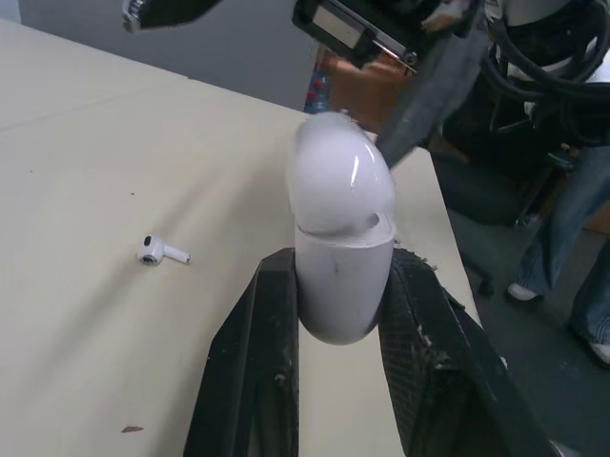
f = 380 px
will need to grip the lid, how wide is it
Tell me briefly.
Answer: About 2 cm across.
